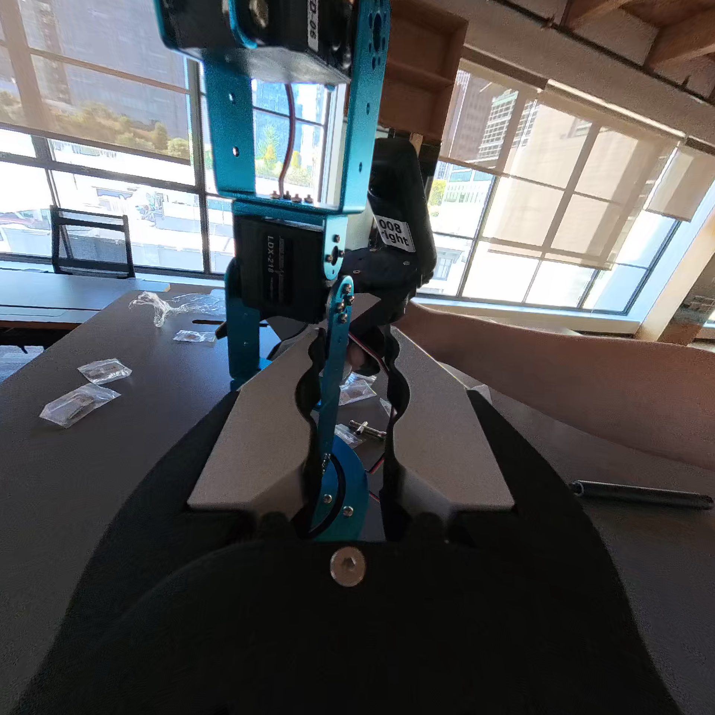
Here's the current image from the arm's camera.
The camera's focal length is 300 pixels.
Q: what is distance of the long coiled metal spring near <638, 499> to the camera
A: 32 cm
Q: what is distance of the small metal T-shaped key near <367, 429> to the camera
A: 35 cm
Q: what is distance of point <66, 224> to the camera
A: 202 cm
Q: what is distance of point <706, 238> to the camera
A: 455 cm
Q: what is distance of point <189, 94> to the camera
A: 265 cm
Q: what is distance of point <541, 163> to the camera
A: 379 cm
